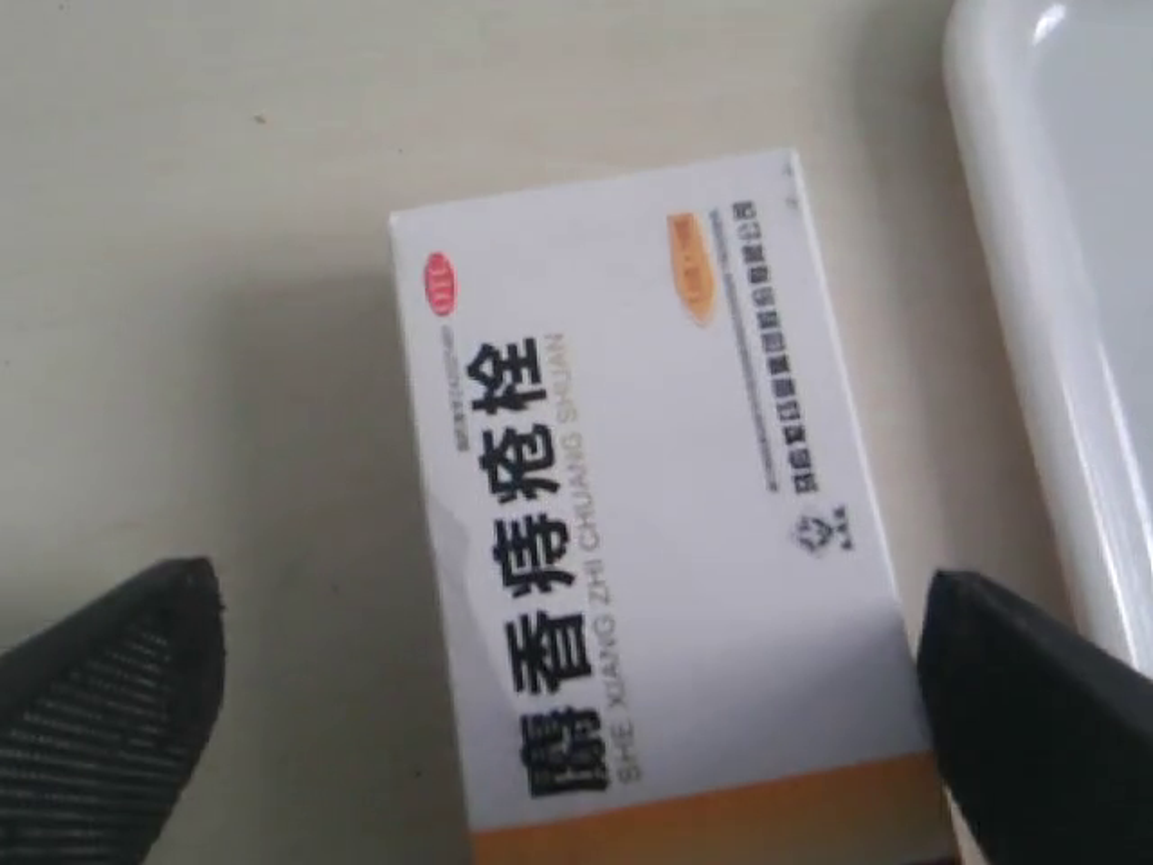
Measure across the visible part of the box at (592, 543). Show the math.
Physical span ≈ 5.5 cm
Endpoints: (434, 567), (874, 502)
Span in the image = √((874 − 434)² + (567 − 502)²) = 445 px
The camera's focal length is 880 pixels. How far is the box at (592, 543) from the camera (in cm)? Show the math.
Distance from the camera = focal length × physical span / span in the image = 880 × 5.5 / 445 = 10.9 cm
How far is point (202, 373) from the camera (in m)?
0.16
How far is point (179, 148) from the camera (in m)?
0.17
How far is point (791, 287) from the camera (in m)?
0.11
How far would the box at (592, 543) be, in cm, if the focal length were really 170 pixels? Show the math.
Distance from the camera = focal length × physical span / span in the image = 170 × 5.5 / 445 = 2.1 cm
